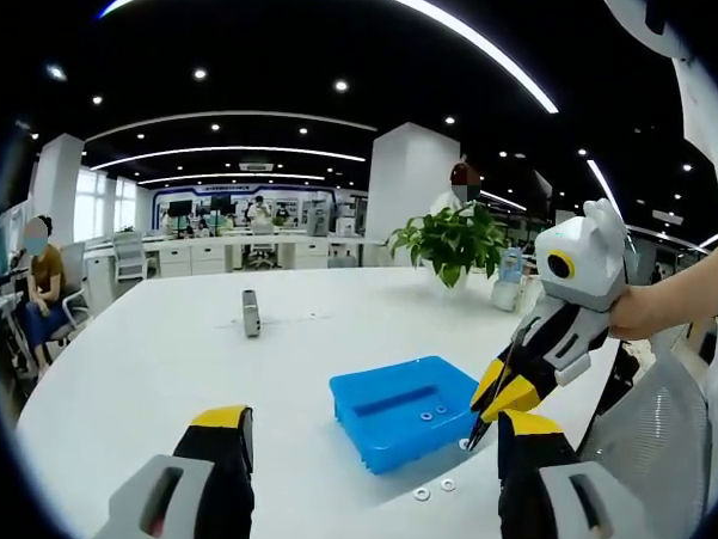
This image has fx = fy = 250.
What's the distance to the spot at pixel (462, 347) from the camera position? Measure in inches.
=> 18.7 inches.
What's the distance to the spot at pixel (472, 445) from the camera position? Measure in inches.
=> 6.3 inches.
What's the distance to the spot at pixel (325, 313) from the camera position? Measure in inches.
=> 24.6 inches.
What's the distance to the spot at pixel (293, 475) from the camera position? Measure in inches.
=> 7.0 inches.
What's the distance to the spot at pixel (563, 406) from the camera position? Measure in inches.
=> 9.9 inches.
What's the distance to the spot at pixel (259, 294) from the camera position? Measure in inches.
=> 29.2 inches.
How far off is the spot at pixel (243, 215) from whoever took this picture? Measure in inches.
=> 198.5 inches.
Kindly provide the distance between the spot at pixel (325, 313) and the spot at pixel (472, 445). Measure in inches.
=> 19.7 inches.
